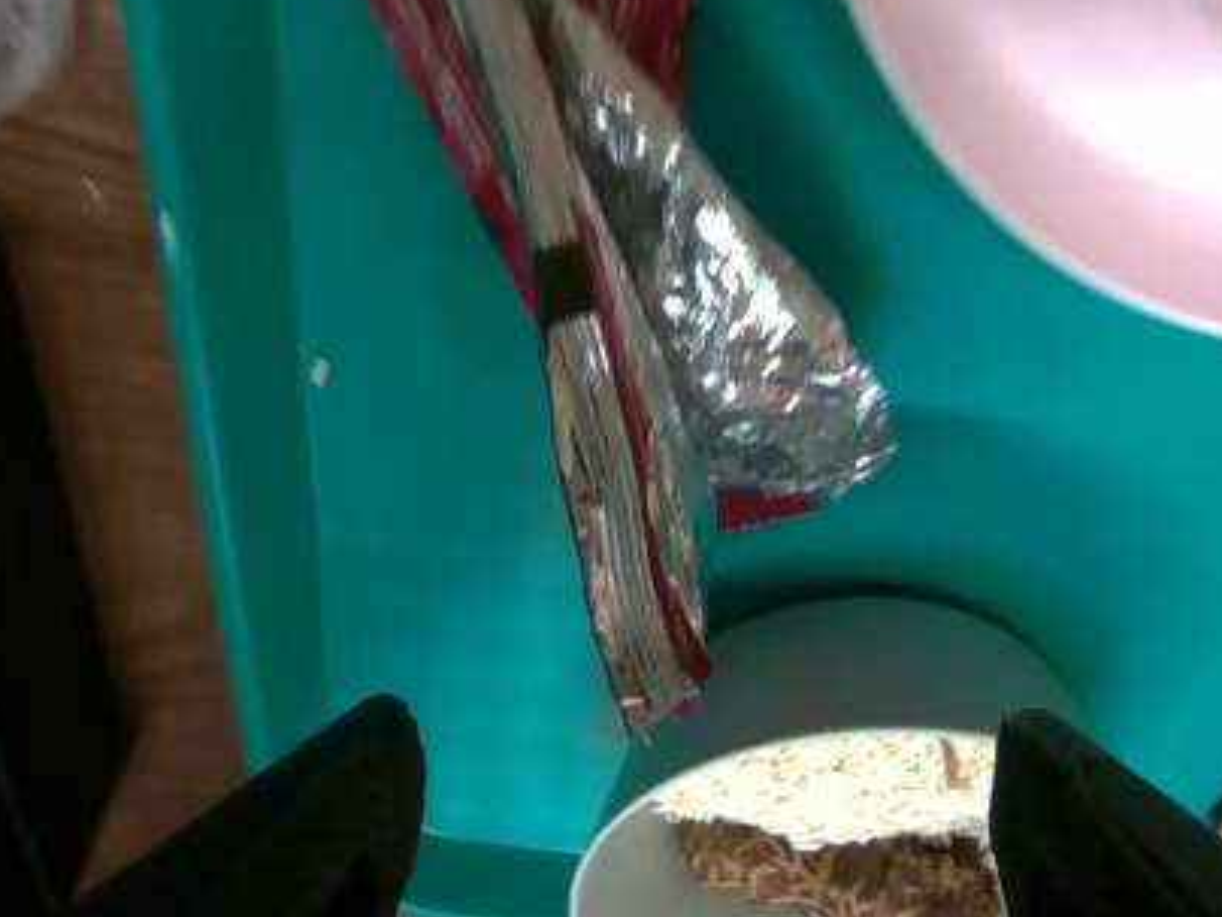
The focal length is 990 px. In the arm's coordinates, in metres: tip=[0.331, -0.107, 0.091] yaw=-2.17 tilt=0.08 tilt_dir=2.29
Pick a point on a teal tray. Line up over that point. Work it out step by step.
Teal tray: at (1181, 494)
Going straight down, the gripper lands at: (712, 447)
Offset right in the picture ≈ 0.091 m
Offset up in the picture ≈ -0.034 m
Picture right, in the arm's axes = (cos(yaw), sin(yaw)) = (cos(-2.17), sin(-2.17)) = (-0.564, -0.826)
Picture up, in the arm's axes = (-sin(yaw), cos(yaw)) = (0.826, -0.564)
Move = offset right · picture right + offset up · picture up = 0.091 · (-0.564, -0.826) + (-0.034) · (0.826, -0.564) = (-0.079, -0.056) m
New position = tip + move = (0.331, -0.107) + (-0.079, -0.056) = (0.252, -0.163) m
Length of the move = √((-0.079)² + (-0.056)²) = 0.097 m
Lined up before moving (within 0.02 m)? 0.097 ≥ 0.02, so no
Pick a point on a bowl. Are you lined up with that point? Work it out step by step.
Bowl: at (860, 667)
Going straight down, the gripper lands at: (712, 447)
Offset right in the picture ≈ 0.028 m
Offset up in the picture ≈ -0.058 m
Picture right, in the arm's axes = (cos(yaw), sin(yaw)) = (cos(-2.17), sin(-2.17)) = (-0.564, -0.826)
Picture up, in the arm's axes = (-sin(yaw), cos(yaw)) = (0.826, -0.564)
Move = offset right · picture right + offset up · picture up = 0.028 · (-0.564, -0.826) + (-0.058) · (0.826, -0.564) = (-0.064, 0.010) m
New position = tip + move = (0.331, -0.107) + (-0.064, 0.010) = (0.267, -0.097) m
Length of the move = √((-0.064)² + 0.010²) = 0.065 m
Lined up (within 0.02 m)? 0.065 ≥ 0.02, so no
